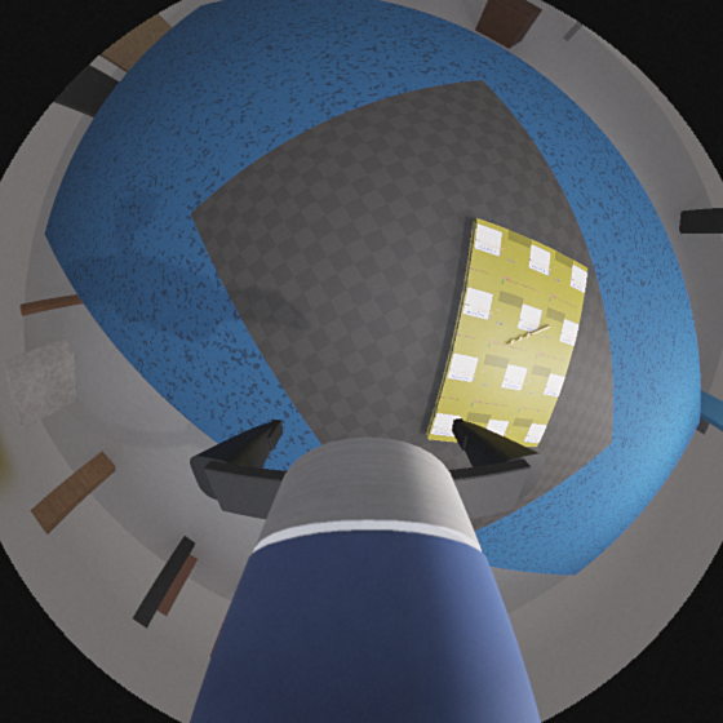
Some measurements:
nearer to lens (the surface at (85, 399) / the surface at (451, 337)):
The surface at (451, 337).
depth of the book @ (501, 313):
21 centimetres.
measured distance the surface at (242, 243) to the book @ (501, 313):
26 centimetres.
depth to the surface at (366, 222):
20 centimetres.
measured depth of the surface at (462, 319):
21 centimetres.
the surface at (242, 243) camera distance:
21 centimetres.
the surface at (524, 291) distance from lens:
20 centimetres.
